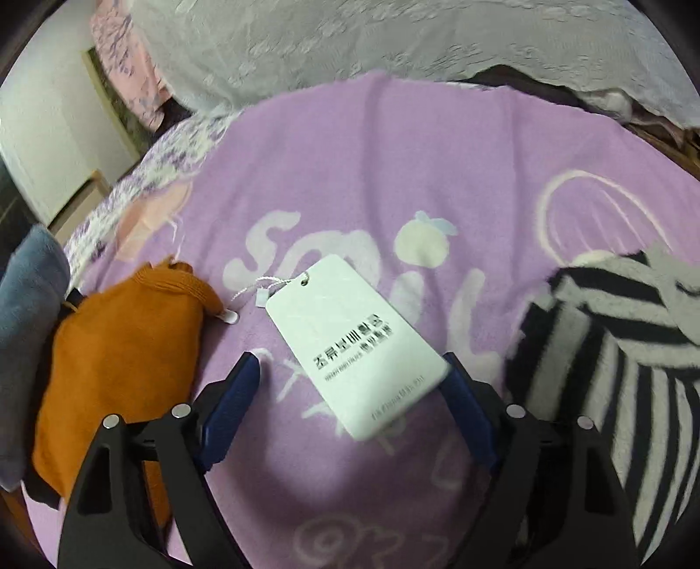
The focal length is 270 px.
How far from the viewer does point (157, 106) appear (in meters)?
0.695

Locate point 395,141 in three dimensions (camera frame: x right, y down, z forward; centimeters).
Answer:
(4.2, -12.8, 20.8)

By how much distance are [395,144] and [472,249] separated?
0.404 ft

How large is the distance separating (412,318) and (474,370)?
38mm

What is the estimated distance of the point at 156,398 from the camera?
10.1 cm

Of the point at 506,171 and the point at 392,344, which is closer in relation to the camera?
the point at 392,344

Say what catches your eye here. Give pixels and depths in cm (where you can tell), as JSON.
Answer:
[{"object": "blanket", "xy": [393, 153], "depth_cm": 19.8}, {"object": "folded orange garment", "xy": [117, 358]}, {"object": "grey-blue cloth", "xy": [26, 332]}, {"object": "white lace cover", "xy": [393, 39]}]

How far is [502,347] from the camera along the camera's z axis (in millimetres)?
112

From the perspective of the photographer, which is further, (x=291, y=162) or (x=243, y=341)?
(x=291, y=162)

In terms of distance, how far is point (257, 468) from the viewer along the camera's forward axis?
9.0 cm

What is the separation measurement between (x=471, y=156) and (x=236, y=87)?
0.616 meters

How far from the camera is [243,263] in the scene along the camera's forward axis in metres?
0.175

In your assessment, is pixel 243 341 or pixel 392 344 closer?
pixel 392 344

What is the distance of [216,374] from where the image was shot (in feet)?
0.408

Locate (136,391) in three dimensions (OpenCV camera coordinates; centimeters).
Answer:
(-10.6, 5.3, 9.7)

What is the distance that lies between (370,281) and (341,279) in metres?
0.014

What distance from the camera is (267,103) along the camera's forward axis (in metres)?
0.402

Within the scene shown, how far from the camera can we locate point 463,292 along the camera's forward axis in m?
0.128
